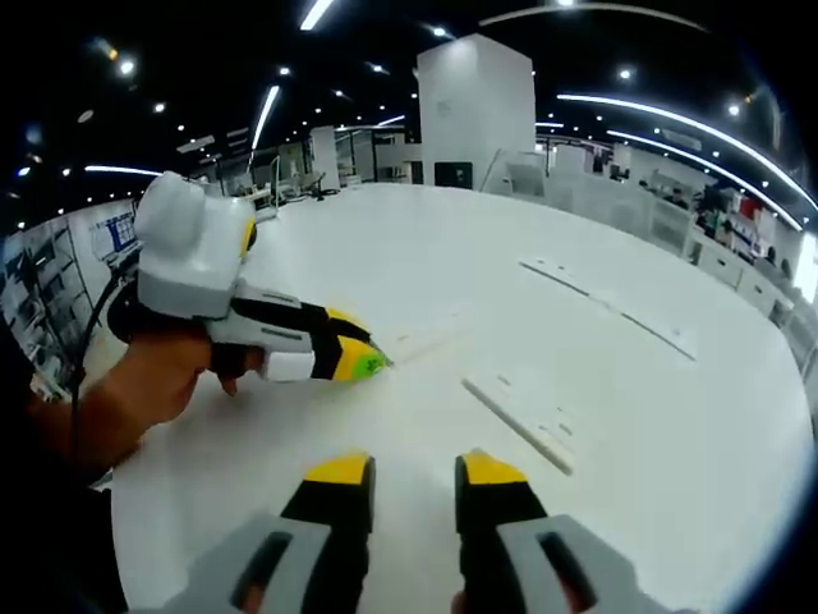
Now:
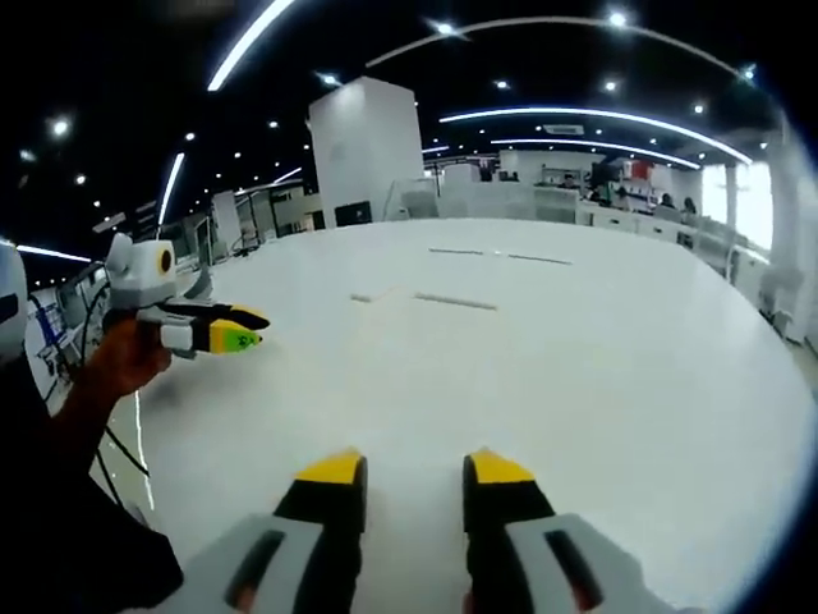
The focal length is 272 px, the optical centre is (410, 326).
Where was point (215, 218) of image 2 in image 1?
[312, 150]
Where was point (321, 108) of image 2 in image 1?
[430, 59]
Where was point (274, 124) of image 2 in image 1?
[378, 68]
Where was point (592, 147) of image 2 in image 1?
[706, 168]
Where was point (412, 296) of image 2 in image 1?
[459, 373]
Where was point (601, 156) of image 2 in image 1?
[713, 180]
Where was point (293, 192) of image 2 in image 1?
[397, 137]
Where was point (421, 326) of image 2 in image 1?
[436, 472]
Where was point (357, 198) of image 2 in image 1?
[459, 158]
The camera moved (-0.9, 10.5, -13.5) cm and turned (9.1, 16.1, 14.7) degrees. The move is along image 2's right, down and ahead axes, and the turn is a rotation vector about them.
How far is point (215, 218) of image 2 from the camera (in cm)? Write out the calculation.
In image 1: (312, 150)
Lens distortion: too large to triangulate
Estimated depth ≈ 480.8 cm
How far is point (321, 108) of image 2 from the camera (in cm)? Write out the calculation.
In image 1: (430, 59)
Lens distortion: too large to triangulate
Estimated depth ≈ 237.8 cm
